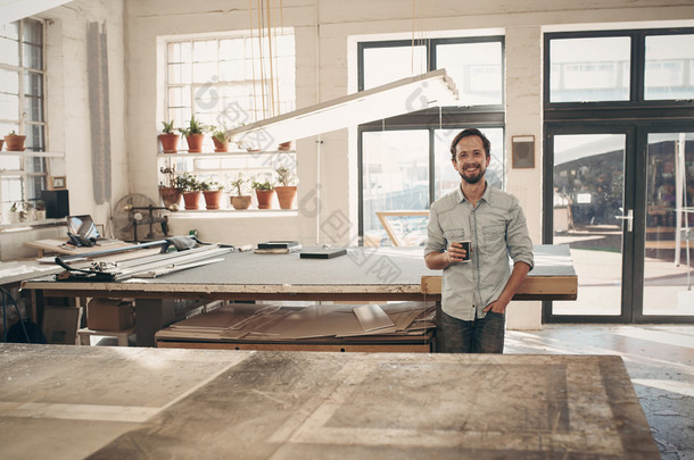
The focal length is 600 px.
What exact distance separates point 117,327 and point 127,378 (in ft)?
6.36

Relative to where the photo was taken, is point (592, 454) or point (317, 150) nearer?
point (592, 454)

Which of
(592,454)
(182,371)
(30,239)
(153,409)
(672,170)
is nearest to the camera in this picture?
(592,454)

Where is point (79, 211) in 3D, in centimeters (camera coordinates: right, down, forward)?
(-263, -18, 588)

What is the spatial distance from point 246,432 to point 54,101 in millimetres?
5226

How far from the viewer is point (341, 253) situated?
414cm

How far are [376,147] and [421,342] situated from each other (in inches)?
152

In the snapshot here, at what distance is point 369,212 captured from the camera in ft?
21.8

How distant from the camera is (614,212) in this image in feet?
21.1

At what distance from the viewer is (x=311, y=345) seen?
3109 mm

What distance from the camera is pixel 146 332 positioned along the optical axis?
3.34 m

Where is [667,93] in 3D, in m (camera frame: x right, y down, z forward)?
(3.34, -1.42, 6.24)

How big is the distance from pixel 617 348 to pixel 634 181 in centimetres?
192

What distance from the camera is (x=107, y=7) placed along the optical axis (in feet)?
20.4

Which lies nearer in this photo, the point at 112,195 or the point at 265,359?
the point at 265,359

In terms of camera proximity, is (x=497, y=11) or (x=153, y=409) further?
(x=497, y=11)

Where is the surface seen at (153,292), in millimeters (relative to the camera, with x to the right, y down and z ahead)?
(-1028, 332, 3172)

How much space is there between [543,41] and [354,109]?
12.4ft

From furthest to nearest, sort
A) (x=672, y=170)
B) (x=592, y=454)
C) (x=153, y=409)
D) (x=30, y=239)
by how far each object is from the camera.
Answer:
(x=672, y=170)
(x=30, y=239)
(x=153, y=409)
(x=592, y=454)

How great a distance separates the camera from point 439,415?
1420 millimetres

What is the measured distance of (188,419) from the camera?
1418 millimetres

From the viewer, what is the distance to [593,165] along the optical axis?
6402mm

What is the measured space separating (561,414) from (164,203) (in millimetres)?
5881
